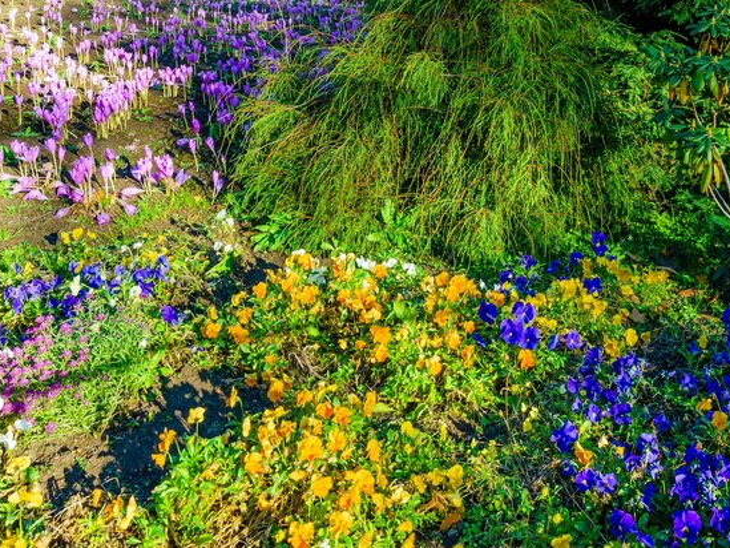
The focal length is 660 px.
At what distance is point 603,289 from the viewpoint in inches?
150

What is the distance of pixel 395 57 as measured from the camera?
179 inches

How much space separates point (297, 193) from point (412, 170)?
2.71 feet

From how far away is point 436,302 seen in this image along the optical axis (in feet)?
11.2

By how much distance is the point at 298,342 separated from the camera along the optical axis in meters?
3.36

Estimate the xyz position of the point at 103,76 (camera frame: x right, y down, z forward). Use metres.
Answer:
(-2.51, -1.90, 6.31)

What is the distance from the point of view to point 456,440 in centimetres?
290

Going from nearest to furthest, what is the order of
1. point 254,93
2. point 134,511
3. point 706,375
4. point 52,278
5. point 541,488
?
point 134,511 → point 541,488 → point 706,375 → point 52,278 → point 254,93

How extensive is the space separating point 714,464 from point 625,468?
32cm

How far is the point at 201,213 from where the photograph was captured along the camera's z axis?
15.3 ft

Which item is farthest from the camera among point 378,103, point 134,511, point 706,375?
point 378,103

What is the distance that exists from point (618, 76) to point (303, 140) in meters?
2.22

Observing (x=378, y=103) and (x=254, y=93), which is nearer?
(x=378, y=103)

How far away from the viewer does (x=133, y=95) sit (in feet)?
18.6

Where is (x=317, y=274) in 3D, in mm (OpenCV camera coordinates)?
(-264, 4, 3628)

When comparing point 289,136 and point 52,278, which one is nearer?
point 52,278

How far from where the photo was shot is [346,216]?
430 cm

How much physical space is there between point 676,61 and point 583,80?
0.73 m

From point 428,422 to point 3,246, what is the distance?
293 centimetres

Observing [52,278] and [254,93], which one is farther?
[254,93]

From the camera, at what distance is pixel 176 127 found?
568 centimetres

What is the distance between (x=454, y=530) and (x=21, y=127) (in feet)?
15.6

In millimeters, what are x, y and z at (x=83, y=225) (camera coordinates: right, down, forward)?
(-1874, -323, 4373)
